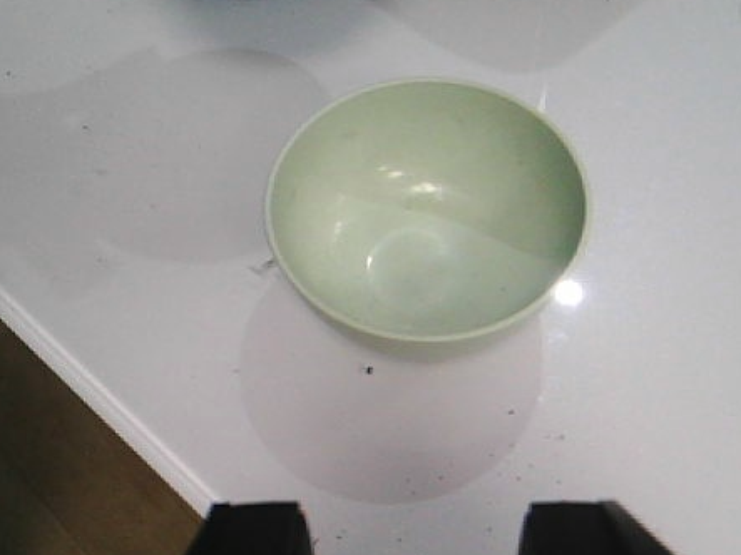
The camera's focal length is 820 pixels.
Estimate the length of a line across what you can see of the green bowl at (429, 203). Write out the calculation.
Physical size ≈ 12.8 cm
Edge pixels: (266, 210), (584, 210)
Size in the image = 584 − 266 = 318 px
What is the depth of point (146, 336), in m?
0.376
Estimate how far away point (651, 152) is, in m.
0.426
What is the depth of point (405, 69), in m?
0.455
